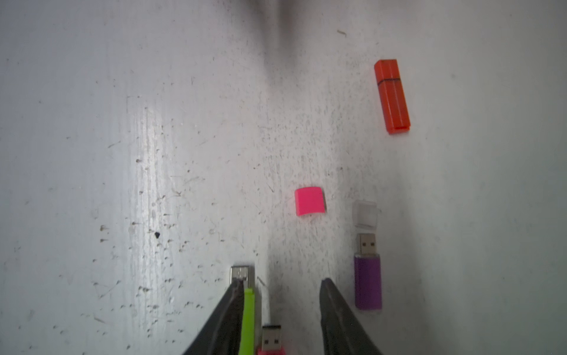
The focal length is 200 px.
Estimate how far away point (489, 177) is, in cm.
16.7
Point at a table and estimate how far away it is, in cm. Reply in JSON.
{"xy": [91, 123], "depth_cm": 12.8}
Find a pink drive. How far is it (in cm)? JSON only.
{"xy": [270, 338], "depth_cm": 12.2}
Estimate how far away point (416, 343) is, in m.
0.14
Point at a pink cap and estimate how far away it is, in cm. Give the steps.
Position in the image: (309, 200)
Opposite edges: (295, 202), (324, 198)
Size in the image = √((324 − 295)² + (202 − 198)²) = 29 px
True size ≈ 2.0 cm
Depth = focal length × true size ÷ size in the image = 200 × 2.0 ÷ 29 = 13.8 cm
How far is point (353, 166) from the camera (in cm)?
15.0
